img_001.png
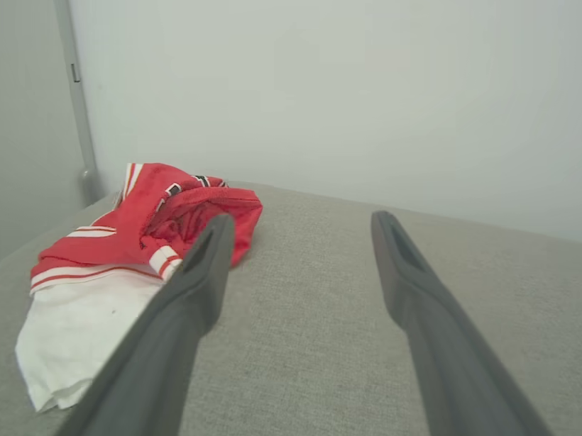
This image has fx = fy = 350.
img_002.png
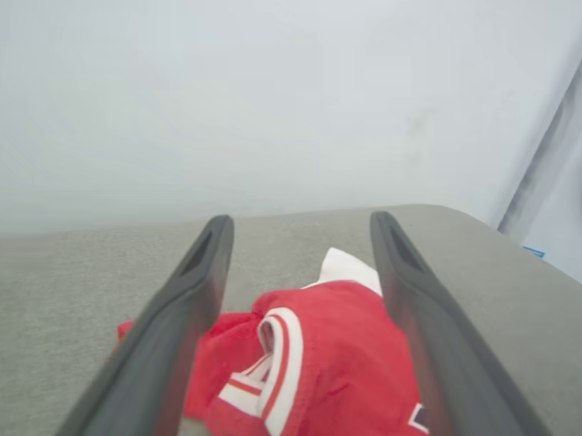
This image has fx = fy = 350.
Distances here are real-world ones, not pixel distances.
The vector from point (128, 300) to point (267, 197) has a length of 0.390 meters.
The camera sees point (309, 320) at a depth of 0.201 meters.
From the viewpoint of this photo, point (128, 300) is 0.297 meters away.
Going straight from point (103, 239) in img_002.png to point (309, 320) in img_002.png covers 0.275 meters.
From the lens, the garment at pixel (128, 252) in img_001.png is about 0.283 meters away.
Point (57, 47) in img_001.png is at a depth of 0.661 meters.
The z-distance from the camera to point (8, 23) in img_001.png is 0.565 meters.
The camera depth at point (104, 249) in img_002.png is 0.359 meters.
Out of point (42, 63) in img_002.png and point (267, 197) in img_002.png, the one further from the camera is point (267, 197) in img_002.png.
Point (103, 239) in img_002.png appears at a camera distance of 0.377 meters.
